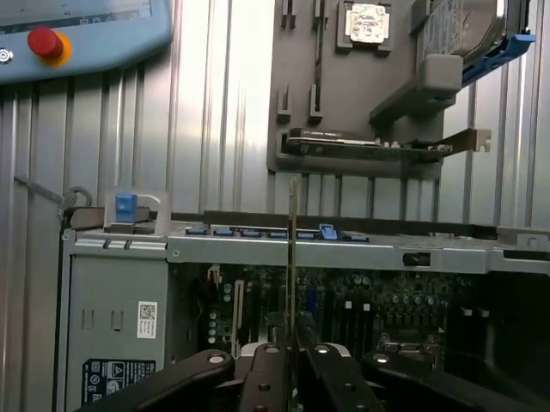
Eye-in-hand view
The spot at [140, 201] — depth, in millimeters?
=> 263 millimeters.
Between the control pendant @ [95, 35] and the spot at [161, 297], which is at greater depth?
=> The control pendant @ [95, 35].
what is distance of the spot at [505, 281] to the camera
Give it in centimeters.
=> 36.8 centimeters.
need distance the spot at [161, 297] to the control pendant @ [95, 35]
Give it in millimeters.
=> 295 millimeters.
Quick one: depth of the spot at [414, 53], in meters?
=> 0.394 meters.
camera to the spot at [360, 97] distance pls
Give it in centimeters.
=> 39.2 centimeters.
